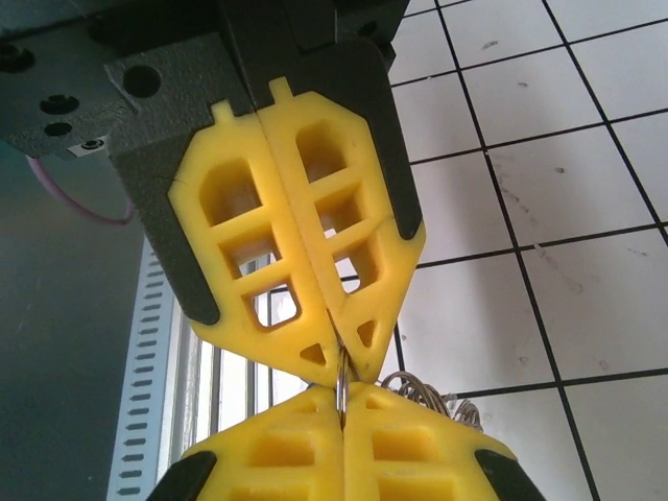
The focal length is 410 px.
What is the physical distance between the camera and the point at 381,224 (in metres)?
0.08

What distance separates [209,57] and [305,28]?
18 mm

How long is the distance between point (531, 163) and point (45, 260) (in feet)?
1.55

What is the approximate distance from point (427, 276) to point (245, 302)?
10.04 inches

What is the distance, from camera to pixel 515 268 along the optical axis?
0.31m

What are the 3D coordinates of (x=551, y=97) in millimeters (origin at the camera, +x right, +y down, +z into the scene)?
(194, -140, 364)

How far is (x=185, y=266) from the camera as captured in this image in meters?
0.07

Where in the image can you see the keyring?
[340,385]

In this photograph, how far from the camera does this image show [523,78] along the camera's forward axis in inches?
14.97

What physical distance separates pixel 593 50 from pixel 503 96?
9.3cm

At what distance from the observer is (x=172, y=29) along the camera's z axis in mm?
73

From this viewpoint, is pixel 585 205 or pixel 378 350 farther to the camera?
pixel 585 205

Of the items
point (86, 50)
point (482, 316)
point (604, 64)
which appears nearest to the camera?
point (86, 50)

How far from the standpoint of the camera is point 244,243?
0.08m

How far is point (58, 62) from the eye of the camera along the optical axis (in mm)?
70

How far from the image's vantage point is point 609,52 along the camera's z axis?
37.1 cm

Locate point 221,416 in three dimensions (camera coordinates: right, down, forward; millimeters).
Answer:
(-85, 123, 310)

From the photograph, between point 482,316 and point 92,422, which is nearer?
point 482,316
